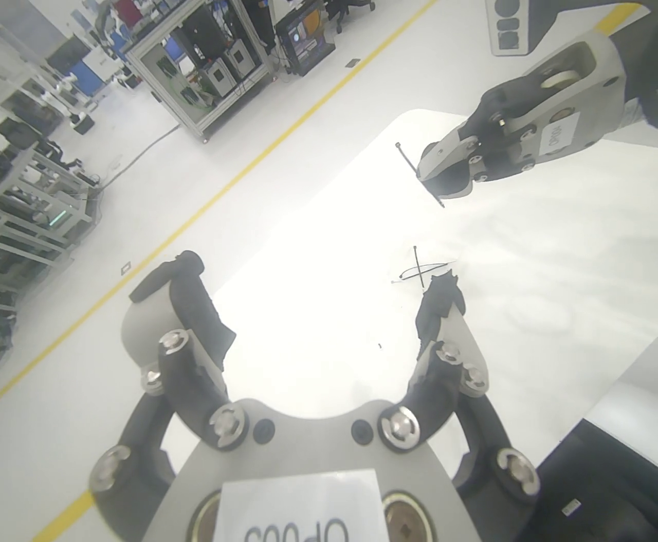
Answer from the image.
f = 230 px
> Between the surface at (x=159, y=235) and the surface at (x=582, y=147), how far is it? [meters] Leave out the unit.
2.698
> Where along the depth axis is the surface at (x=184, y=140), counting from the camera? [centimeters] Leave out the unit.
302.1
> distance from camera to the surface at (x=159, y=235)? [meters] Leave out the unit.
2.229
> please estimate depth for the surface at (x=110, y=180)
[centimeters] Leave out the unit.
345.6
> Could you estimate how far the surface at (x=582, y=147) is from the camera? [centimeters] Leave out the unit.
17.3
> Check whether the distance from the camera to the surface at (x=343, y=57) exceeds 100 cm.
Yes
